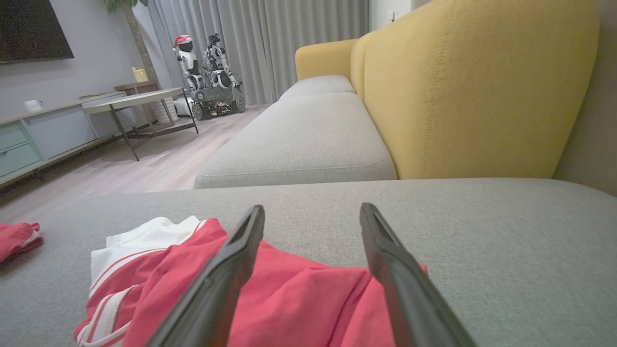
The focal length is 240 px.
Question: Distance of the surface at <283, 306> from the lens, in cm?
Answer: 16.1

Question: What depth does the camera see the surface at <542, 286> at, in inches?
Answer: 8.1

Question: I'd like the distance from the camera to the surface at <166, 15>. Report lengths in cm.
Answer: 320.3

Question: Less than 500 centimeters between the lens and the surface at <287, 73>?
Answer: yes

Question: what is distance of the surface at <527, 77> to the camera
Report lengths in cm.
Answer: 39.1

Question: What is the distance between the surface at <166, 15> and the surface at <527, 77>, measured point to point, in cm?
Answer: 432.6

